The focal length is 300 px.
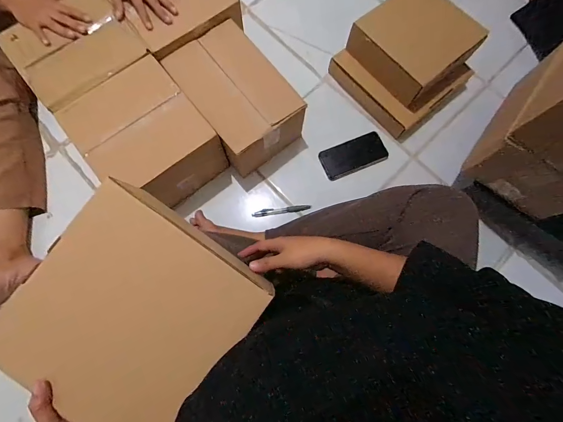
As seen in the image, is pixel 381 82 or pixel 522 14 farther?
pixel 522 14

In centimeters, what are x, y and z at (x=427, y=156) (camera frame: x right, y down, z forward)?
(42.1, -15.8, 87.0)

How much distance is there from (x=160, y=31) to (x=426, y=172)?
684 mm

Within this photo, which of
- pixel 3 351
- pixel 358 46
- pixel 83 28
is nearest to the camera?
pixel 3 351

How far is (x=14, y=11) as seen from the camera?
622 mm

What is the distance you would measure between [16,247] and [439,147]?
3.465 ft

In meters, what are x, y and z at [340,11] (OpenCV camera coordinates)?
(0.184, -0.620, 0.937)

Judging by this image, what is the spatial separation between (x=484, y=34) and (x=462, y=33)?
54mm

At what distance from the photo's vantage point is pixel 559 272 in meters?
0.699

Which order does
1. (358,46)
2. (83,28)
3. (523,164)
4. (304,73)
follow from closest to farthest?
(523,164) < (83,28) < (358,46) < (304,73)

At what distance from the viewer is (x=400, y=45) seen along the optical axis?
0.626 m

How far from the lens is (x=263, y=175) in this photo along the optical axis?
2.424ft

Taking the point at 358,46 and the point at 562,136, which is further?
the point at 358,46

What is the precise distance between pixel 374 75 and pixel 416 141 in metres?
0.253

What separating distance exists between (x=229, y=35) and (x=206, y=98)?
147 millimetres

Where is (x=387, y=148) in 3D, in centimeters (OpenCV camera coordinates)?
(26.5, -15.6, 75.5)

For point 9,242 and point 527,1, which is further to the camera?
point 527,1

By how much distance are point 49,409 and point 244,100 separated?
0.573 metres

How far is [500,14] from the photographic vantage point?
93.8cm

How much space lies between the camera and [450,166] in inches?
33.11

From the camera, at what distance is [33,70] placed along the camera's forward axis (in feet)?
1.959

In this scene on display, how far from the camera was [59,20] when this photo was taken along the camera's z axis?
2.006 ft

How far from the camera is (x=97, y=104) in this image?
581 millimetres
